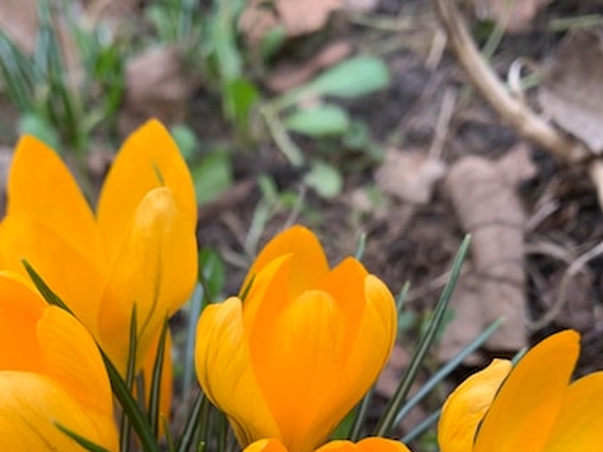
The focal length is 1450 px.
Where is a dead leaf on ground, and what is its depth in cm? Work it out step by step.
Location: (490, 252)
Opposite edges: (486, 349), (493, 162)
Span in pixels = √((493 − 486)² + (349 − 162)²) = 187 px
Physical span ≈ 5.3 cm
Distance from the camera = focal length × physical span ÷ span in pixels = 1450 × 5.3 ÷ 187 = 41.1 cm
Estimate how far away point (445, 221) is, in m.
0.440
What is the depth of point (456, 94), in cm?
49.0
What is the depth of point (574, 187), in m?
0.428
